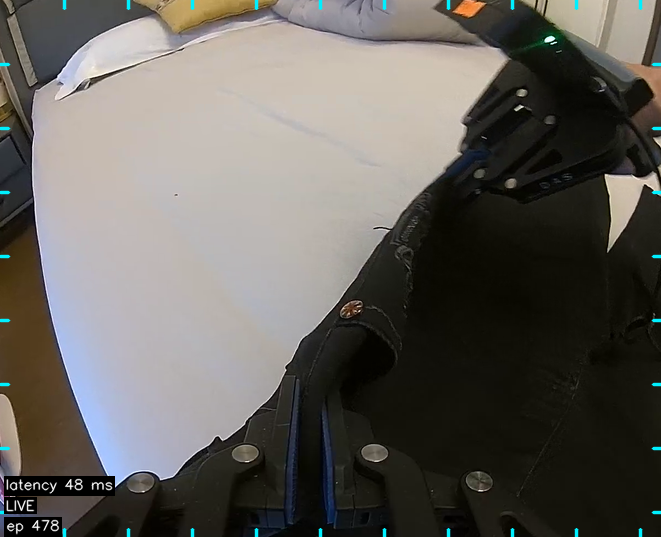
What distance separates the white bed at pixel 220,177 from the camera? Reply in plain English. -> The white bed at pixel 220,177 sits about 32.6 cm away.
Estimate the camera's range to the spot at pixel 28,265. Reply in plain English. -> Its depth is about 87.4 cm.
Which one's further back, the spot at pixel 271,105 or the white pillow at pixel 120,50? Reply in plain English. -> The white pillow at pixel 120,50.
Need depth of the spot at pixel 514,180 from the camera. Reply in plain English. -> 18.1 cm or so.
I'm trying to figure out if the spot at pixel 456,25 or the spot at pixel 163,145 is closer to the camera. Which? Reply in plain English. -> That's the spot at pixel 163,145.
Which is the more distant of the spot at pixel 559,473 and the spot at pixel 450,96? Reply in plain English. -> My answer is the spot at pixel 450,96.
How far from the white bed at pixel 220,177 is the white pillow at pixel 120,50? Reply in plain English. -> Estimated: 89.0 cm.
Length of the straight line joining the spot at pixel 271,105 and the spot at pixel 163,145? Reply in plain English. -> Estimated: 16.2 cm.
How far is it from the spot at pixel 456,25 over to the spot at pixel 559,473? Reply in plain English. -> I get 107.0 cm.
